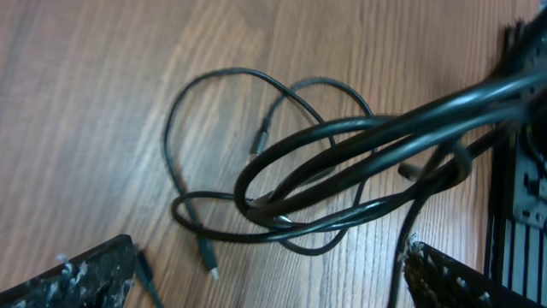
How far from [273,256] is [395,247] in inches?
4.92

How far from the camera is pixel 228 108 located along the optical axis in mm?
252

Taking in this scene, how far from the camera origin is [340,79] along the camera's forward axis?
0.285m

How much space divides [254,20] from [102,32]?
0.441ft

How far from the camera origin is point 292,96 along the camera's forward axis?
267 millimetres

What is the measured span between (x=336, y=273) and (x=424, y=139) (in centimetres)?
22.1

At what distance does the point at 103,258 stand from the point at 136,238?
0.157 m

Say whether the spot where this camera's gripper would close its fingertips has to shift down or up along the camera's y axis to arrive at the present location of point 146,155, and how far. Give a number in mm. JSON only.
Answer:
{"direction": "up", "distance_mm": 33}

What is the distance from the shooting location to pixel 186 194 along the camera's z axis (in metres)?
0.232

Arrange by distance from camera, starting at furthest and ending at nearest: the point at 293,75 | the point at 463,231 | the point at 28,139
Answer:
1. the point at 463,231
2. the point at 293,75
3. the point at 28,139

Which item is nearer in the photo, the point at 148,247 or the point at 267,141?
the point at 148,247

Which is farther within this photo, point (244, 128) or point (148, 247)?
point (244, 128)

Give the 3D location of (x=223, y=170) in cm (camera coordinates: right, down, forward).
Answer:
(-4.4, 1.4, 24.2)

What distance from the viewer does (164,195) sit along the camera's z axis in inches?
8.96

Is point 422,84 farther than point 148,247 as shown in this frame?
Yes

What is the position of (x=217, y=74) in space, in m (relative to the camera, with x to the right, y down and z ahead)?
(-0.052, -0.073, 0.254)

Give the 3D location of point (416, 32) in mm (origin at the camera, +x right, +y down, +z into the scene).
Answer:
(165, -142, 320)

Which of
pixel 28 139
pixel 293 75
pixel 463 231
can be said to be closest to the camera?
pixel 28 139

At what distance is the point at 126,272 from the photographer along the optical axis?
0.296ft

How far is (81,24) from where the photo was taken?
23.0 centimetres

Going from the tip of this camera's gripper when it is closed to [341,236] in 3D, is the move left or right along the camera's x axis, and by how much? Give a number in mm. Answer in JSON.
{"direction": "right", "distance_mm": 64}

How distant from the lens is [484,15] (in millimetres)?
353

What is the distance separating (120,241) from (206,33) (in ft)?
0.720

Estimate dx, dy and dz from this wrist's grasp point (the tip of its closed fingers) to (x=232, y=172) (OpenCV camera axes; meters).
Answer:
(-0.035, -0.018, 0.149)

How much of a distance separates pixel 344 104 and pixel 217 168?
14.1cm

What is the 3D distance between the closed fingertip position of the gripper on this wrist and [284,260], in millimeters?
161

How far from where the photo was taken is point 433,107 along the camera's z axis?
6.5 centimetres
